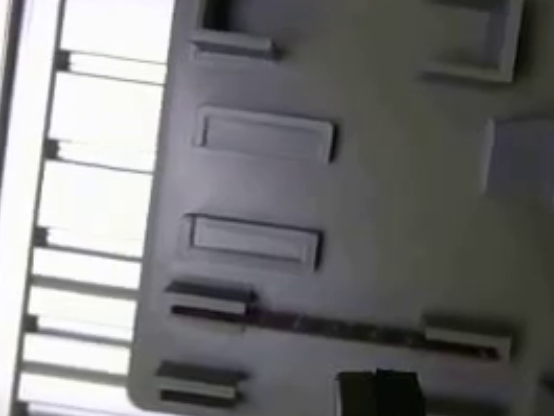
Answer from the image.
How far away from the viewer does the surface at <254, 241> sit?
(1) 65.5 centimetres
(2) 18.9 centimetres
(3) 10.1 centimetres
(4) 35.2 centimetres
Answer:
4
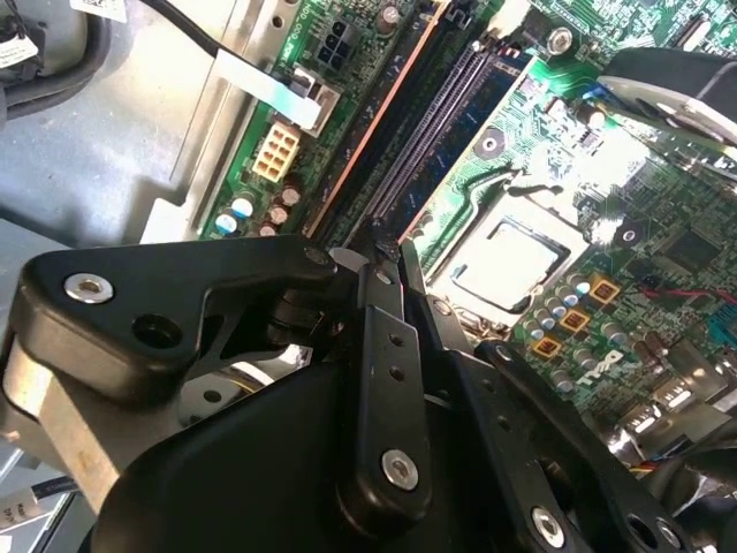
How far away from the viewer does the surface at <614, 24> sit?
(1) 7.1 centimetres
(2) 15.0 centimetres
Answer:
2
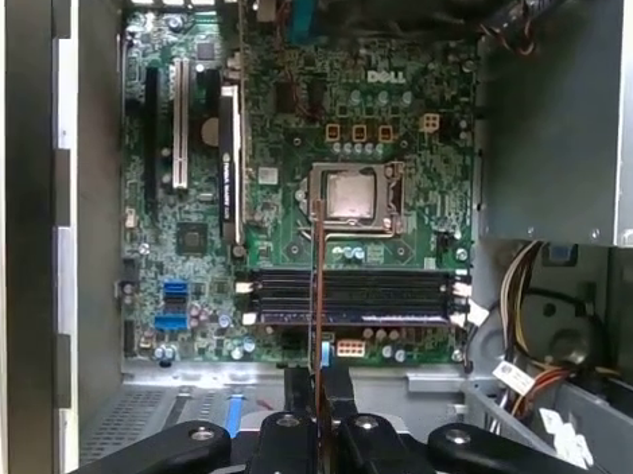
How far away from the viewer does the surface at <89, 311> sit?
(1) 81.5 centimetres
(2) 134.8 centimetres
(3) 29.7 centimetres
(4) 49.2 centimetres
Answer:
3
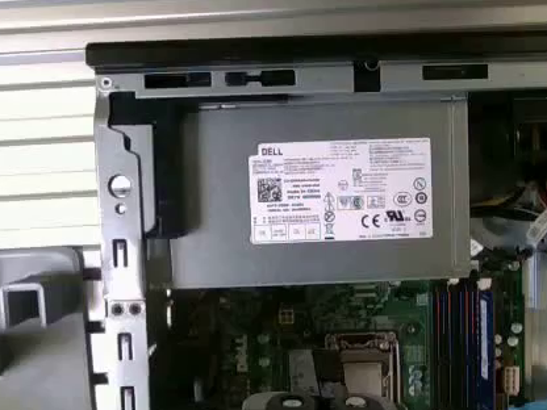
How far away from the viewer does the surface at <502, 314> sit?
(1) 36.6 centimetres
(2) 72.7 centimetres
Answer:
1
